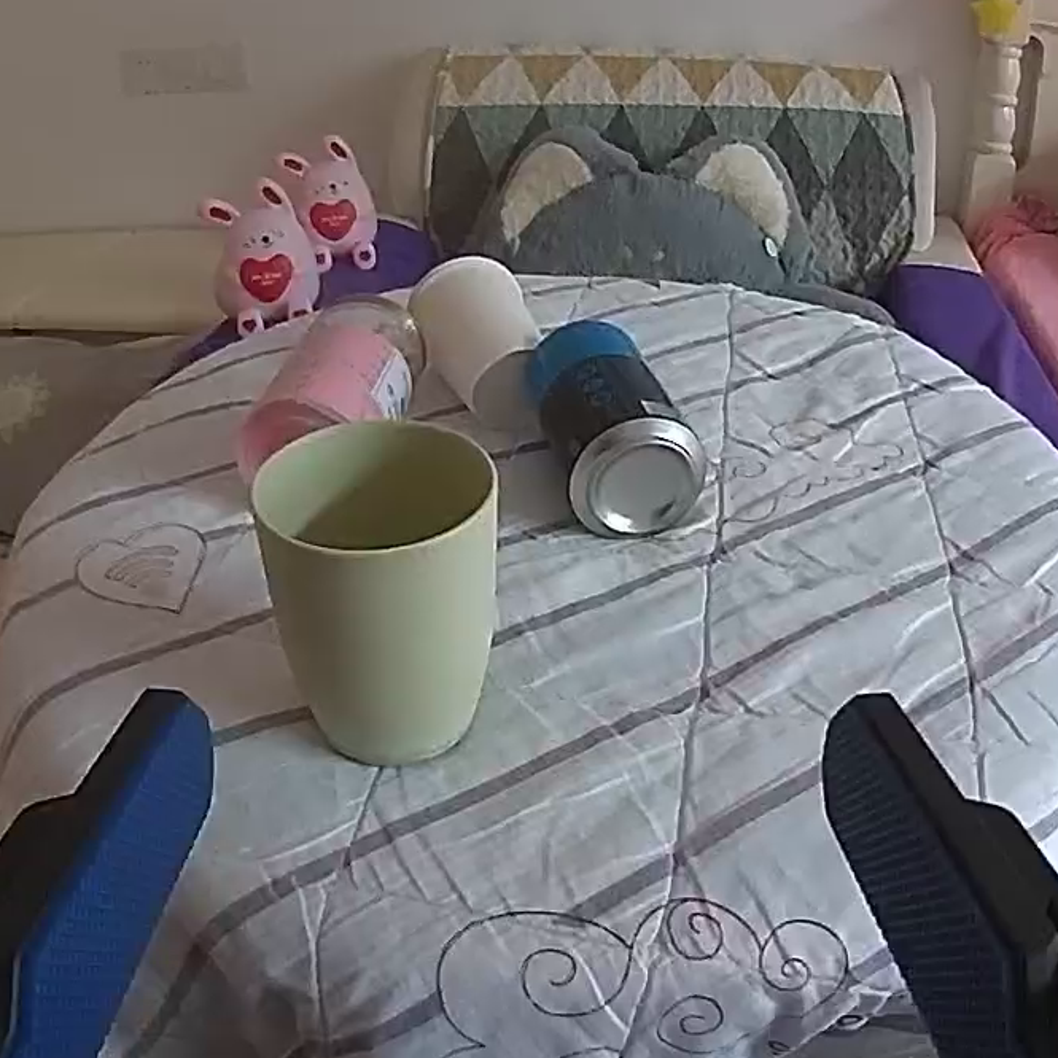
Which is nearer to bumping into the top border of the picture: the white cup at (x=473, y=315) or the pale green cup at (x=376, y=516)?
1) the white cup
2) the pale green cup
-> 1
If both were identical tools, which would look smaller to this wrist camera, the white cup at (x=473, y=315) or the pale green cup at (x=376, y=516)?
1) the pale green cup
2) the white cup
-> 2
